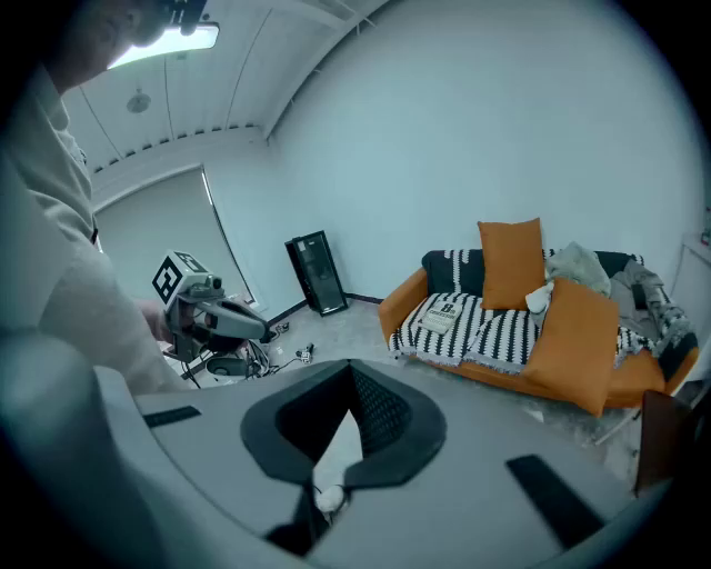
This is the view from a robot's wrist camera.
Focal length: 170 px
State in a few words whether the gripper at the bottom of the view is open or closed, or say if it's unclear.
Unclear from this view
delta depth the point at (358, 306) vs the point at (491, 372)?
It's 1.54m farther away.
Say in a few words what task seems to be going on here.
Probably tidying a messy sofa
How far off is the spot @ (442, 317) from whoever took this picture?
0.89m or so.
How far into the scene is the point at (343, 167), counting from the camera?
Somewhere near 1.52m.
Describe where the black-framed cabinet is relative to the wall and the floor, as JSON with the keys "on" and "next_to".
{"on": "floor", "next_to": "wall"}
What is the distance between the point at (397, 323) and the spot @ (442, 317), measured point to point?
roughly 0.28m
